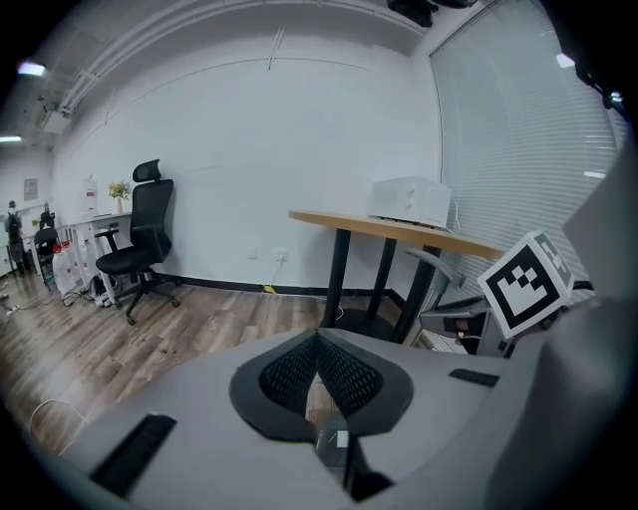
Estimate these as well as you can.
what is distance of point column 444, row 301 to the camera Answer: About 79.2 centimetres.
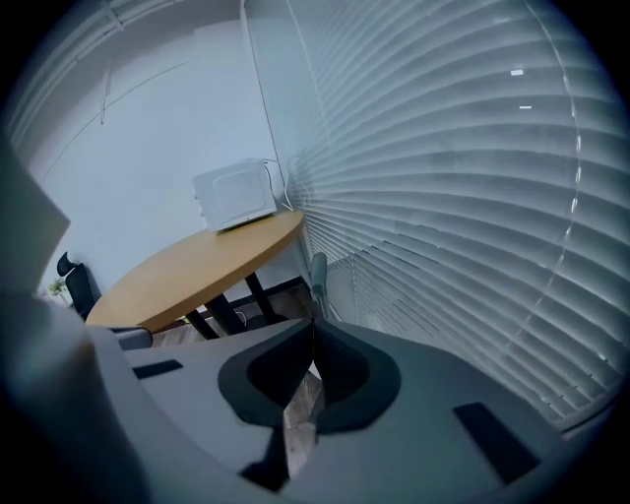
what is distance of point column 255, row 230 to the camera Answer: About 46.1 centimetres.
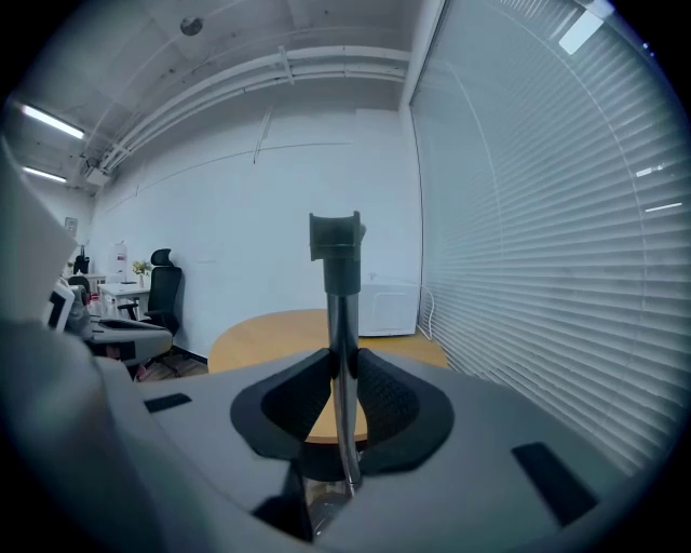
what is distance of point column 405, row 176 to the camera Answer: About 106.4 centimetres.
